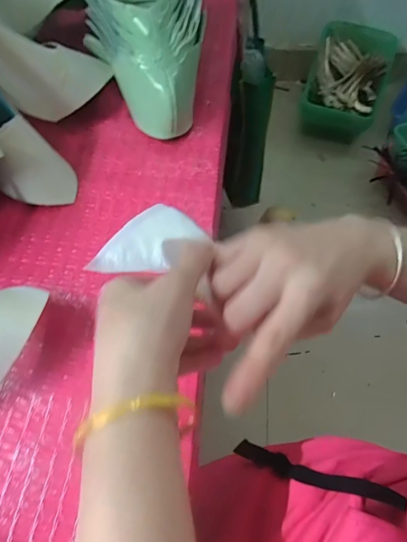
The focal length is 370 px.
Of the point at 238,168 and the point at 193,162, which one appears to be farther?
the point at 238,168

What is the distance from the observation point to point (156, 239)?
15.56 inches

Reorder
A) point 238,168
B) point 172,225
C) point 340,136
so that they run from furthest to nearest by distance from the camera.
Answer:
point 340,136 → point 238,168 → point 172,225

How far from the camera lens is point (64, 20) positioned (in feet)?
1.810

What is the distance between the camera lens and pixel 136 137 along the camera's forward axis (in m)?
0.478

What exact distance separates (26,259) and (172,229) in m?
0.160

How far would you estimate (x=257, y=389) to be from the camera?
16.6cm

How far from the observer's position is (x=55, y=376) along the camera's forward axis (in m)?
0.321

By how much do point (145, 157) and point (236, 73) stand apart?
60.6 centimetres

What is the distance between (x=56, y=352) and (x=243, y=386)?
0.756 feet

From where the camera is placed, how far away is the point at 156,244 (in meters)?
0.393

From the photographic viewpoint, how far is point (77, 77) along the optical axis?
470mm

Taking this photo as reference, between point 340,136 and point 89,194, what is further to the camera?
point 340,136

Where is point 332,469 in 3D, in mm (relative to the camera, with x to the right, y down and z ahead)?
(142, 218, 382)

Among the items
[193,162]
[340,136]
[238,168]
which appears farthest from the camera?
[340,136]

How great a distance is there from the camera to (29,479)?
276 millimetres

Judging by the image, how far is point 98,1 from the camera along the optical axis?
483 millimetres

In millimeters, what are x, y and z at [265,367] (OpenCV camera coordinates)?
(29, 47, 171)

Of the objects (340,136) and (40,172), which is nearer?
(40,172)

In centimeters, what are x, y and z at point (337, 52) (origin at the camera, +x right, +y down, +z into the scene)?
(55.2, -89.1, 170.1)

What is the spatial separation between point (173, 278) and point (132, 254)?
0.690ft

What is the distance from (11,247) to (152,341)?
31.5cm

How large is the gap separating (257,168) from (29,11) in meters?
0.751
